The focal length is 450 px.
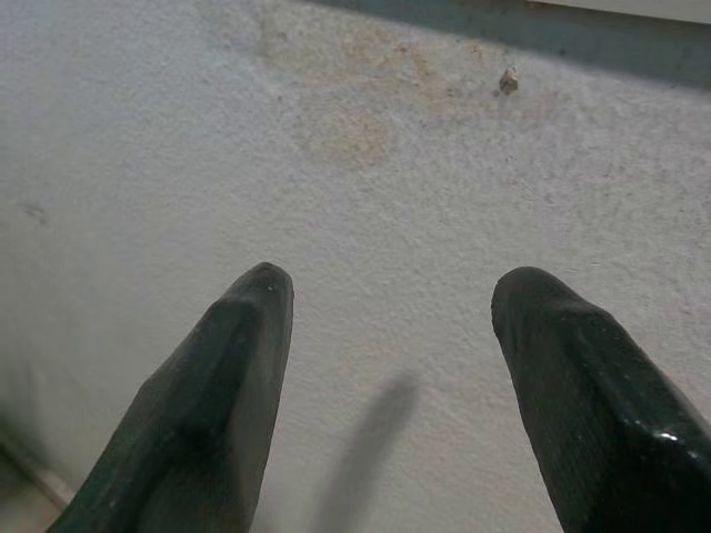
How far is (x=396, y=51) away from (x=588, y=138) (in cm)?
5.9

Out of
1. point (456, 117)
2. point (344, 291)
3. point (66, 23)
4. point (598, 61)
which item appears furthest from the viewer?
point (66, 23)

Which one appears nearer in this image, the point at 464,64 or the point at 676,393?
the point at 676,393

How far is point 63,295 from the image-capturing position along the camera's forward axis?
0.336 metres

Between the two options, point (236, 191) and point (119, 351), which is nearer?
point (236, 191)

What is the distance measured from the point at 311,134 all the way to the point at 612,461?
0.131 metres

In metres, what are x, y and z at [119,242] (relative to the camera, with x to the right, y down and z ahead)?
(-0.137, -0.011, 0.259)

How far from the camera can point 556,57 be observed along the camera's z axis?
111 millimetres

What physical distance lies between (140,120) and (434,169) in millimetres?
142

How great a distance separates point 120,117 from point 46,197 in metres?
0.116

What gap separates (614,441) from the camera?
5.8 cm

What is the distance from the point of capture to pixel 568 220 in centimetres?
12.4

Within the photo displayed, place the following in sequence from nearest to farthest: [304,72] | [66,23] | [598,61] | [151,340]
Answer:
1. [598,61]
2. [304,72]
3. [66,23]
4. [151,340]

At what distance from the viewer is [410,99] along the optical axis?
0.135 meters

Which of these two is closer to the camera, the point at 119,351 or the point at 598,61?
the point at 598,61

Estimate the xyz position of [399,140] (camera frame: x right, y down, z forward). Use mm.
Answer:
(14, -38, 142)

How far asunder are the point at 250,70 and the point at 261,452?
133 mm

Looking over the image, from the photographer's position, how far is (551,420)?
7.4cm

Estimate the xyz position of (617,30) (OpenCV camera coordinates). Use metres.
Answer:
(0.060, -0.053, 0.103)

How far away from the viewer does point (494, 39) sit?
0.385 ft

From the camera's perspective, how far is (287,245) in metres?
0.185

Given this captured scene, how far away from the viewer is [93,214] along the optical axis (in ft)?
0.856

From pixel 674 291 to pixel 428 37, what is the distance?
0.096 meters
